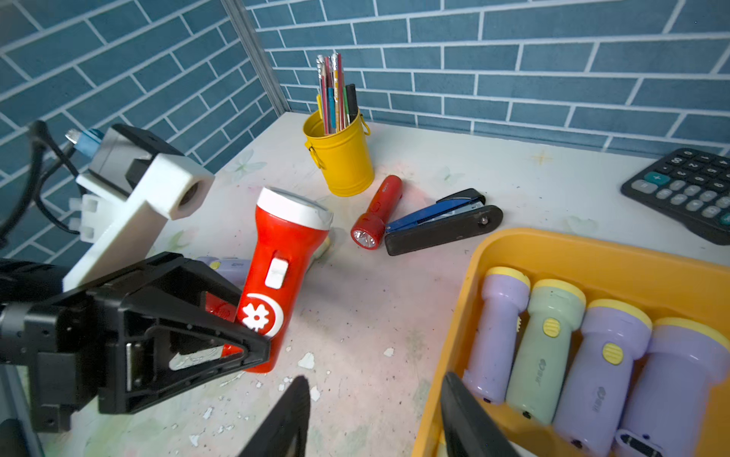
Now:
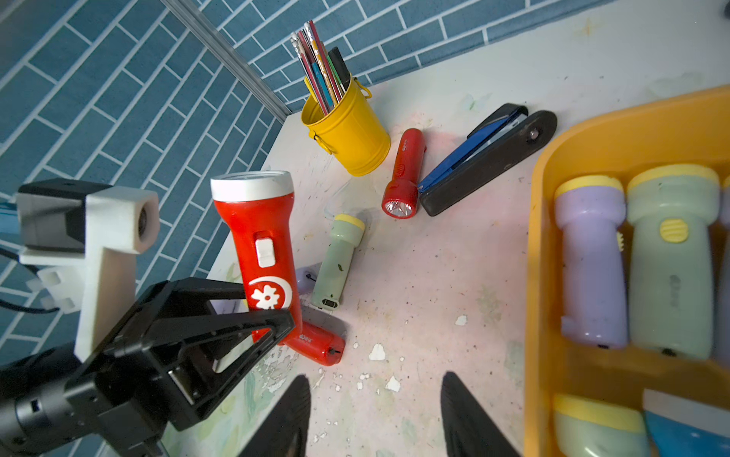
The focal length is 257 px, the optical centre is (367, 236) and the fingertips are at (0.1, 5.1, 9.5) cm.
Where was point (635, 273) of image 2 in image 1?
[521, 350]
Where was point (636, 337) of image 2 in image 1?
[509, 398]
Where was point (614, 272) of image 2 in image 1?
[508, 345]
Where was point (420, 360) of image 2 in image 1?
[344, 377]
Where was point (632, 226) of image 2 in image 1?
[528, 315]
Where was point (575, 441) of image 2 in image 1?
out of view
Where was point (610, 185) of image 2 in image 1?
[522, 281]
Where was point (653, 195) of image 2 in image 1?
[546, 298]
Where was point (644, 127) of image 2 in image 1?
[553, 248]
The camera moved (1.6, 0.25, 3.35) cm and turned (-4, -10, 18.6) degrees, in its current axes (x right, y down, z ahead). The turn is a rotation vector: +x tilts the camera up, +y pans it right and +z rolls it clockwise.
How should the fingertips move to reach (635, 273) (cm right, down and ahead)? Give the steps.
Same point in image 1: (521, 350)
Lens distortion: small, but non-square pixels can throw off triangulation
Depth ~ 17.9 cm
Right of the camera ~ 18.7 cm
Down from the camera ~ 2.4 cm
Offset = (right, down, depth) - fingertips = (18.7, 2.4, 17.9) - (0.1, 5.1, 9.5) = (18.6, -2.7, 8.4) cm
If I closed now, would that point be between the fingertips? no
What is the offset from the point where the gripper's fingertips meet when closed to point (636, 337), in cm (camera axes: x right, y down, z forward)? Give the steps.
Same point in image 1: (509, 398)
Lens distortion: small, but non-square pixels can throw off triangulation
Depth ~ 17.0 cm
Right of the camera ~ 17.8 cm
Down from the camera ~ 6.2 cm
Offset = (right, down, depth) - fingertips = (17.8, 6.2, 17.0) - (0.1, 5.1, 9.5) = (17.7, 1.1, 7.5) cm
If I closed now, would that point be between the fingertips? no
